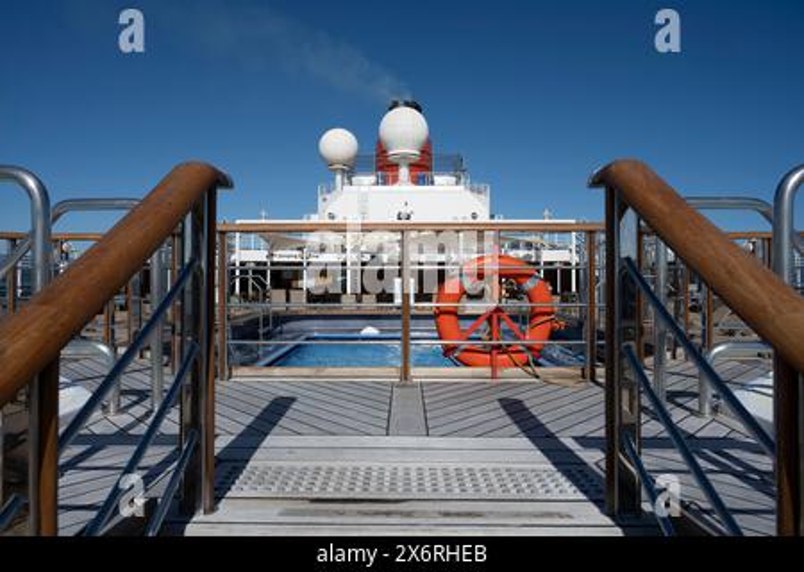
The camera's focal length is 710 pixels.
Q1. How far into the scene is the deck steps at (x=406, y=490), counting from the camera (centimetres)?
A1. 220 cm

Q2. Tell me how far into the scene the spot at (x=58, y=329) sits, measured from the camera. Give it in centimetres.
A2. 145 cm

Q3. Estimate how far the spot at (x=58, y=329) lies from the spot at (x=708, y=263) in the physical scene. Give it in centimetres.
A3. 141 cm

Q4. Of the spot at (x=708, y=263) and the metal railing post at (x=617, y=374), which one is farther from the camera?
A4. the metal railing post at (x=617, y=374)

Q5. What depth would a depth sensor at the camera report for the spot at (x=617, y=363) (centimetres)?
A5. 201 cm

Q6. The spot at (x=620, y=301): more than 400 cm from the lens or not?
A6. no

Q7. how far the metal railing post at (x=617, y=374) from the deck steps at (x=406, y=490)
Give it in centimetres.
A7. 74 cm

